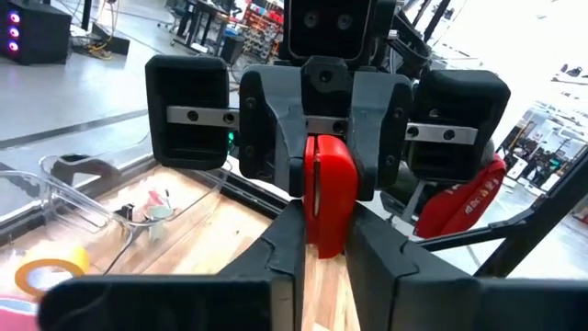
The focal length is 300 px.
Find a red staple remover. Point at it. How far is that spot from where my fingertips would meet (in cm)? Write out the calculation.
Where the fingertips would meet: pixel (323, 220), depth: about 11.0 cm
Red staple remover: pixel (332, 182), depth: about 9.1 cm
Forward = object depth - fingertip depth = 9.1 - 11.0 = -1.9 cm
Right of the fingertips: about 0.1 cm
Down from the fingertips: about -1.5 cm
Total distance = sqrt(forward^2 + right^2 + down^2) = sqrt((-1.9)^2 + 0.1^2 + (-1.5)^2) = 2.4 cm
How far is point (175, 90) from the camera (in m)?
0.169
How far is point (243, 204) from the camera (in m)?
0.662
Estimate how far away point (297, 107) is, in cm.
13.4
